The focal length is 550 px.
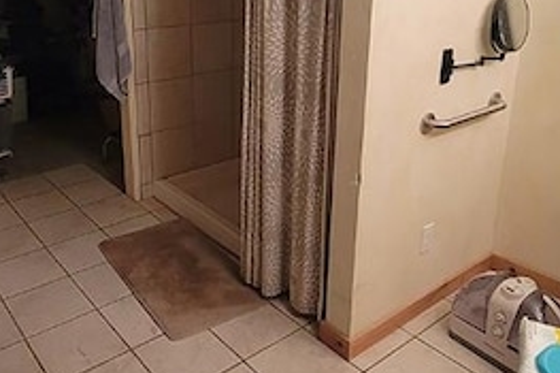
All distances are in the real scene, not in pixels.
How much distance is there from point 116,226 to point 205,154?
0.82 metres

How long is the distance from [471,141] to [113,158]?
2387mm

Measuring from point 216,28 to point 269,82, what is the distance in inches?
53.1

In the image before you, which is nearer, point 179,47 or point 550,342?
point 550,342

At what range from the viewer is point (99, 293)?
7.55 ft

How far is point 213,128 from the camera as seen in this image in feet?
11.2

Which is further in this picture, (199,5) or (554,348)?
(199,5)

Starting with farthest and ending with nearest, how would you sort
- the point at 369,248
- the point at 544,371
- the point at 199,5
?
the point at 199,5 → the point at 369,248 → the point at 544,371

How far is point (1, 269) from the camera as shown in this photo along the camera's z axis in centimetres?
240

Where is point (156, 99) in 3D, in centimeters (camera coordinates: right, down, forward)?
(-72, -51, 303)

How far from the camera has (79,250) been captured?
2.59m

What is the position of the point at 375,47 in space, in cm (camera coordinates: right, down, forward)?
(27, -42, 164)

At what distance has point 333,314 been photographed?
6.70ft

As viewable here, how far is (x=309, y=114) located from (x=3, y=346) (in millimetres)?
1413

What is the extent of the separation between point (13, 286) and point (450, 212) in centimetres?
184

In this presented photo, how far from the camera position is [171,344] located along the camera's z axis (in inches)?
80.8

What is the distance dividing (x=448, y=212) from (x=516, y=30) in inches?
28.0

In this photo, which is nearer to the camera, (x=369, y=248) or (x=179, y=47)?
(x=369, y=248)

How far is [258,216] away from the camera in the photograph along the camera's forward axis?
226 cm

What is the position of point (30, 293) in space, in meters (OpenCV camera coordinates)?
(-1.07, 0.45, 2.27)

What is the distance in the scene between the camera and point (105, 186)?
326 cm

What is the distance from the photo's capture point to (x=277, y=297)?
2349 millimetres

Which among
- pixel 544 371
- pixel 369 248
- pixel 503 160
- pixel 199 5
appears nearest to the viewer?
pixel 544 371
